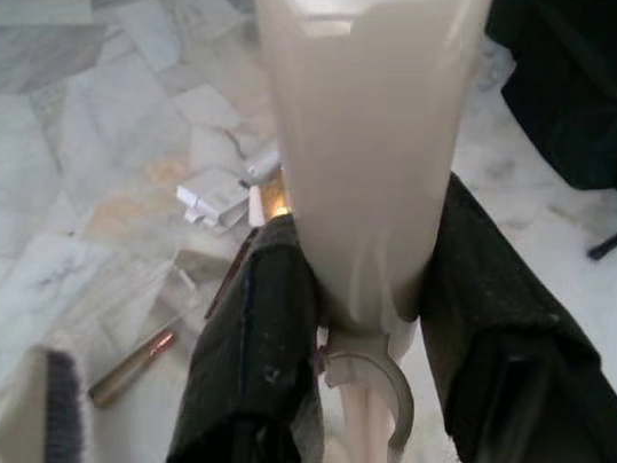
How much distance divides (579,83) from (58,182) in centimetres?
109.9

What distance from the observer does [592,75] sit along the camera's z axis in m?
0.838

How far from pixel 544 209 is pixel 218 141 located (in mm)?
731

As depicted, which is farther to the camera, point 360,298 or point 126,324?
point 126,324

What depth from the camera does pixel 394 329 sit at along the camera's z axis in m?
0.077

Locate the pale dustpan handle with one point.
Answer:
(365,140)

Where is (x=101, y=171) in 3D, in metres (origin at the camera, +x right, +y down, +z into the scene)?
(-0.470, -0.136, 1.059)

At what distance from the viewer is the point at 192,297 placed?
0.882 metres

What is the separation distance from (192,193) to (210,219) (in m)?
0.062

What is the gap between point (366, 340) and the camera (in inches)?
2.97

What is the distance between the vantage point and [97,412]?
2.557 ft

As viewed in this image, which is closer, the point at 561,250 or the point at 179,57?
the point at 561,250

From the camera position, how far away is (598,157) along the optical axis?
90.3 centimetres

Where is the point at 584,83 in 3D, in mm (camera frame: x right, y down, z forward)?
(516, -277, 862)

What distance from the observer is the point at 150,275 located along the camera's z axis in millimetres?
910

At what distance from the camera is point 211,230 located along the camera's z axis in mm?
957

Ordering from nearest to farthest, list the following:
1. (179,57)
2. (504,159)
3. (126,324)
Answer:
(126,324), (504,159), (179,57)

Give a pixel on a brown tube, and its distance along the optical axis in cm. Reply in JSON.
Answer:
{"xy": [132, 365], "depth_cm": 80.0}

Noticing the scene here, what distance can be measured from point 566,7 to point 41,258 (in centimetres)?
115.8
